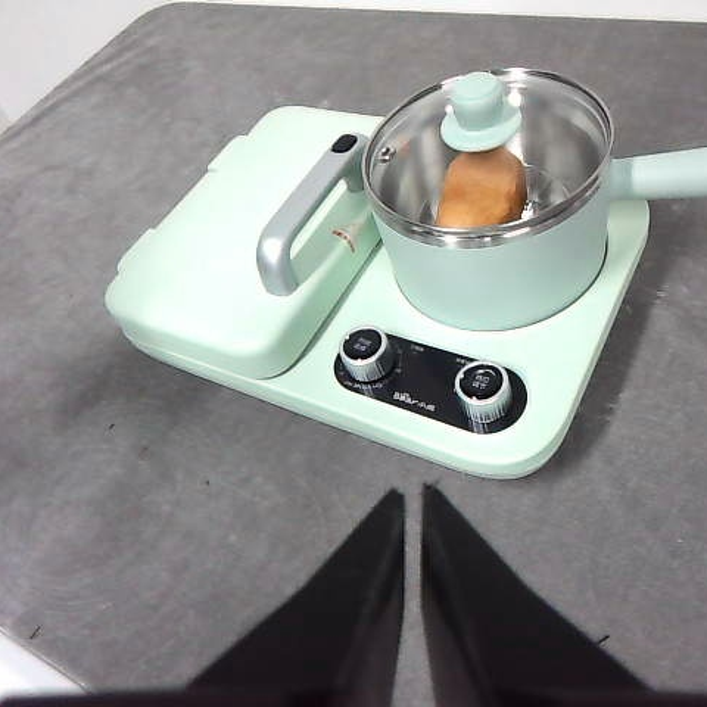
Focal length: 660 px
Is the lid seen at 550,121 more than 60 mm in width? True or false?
True.
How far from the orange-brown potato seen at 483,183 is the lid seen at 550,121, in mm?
About 70 mm.
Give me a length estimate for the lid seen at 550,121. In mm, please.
About 153 mm.
